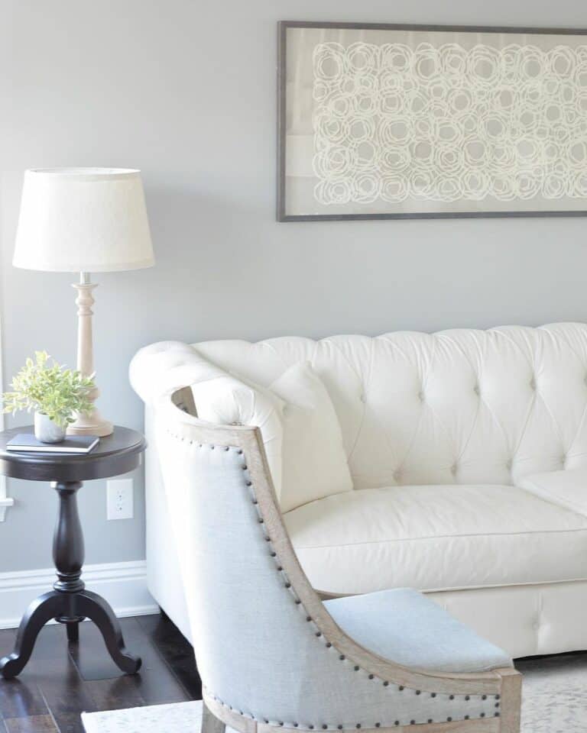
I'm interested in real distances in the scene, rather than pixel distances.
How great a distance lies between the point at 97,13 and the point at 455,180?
49.2 inches

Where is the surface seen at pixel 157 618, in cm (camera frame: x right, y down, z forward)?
(-43, 79, 344)

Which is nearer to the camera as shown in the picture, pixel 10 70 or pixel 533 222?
pixel 10 70

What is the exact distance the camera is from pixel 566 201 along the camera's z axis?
3754mm

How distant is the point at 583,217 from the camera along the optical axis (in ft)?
12.5

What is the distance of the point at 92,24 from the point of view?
127 inches

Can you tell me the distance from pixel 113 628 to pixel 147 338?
0.90m

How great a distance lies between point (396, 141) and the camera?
3.55 metres

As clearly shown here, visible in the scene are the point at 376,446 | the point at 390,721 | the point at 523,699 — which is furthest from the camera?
the point at 376,446

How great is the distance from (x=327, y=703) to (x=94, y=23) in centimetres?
219

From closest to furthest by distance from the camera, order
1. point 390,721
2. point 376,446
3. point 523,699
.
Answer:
point 390,721
point 523,699
point 376,446

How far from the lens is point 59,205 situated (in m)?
2.84

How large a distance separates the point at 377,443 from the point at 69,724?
4.02 feet

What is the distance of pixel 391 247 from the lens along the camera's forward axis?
362 cm

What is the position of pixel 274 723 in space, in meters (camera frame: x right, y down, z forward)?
(-0.03, 0.61, 1.88)

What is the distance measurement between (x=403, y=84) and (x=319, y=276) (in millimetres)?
670

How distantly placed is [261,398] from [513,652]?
0.98m

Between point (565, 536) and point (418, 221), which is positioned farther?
point (418, 221)

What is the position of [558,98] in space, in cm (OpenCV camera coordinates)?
(88, -89, 367)

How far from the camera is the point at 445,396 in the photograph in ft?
11.3

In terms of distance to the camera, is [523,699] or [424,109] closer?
[523,699]

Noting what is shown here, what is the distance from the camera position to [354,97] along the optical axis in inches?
137

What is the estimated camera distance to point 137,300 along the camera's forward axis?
3389mm
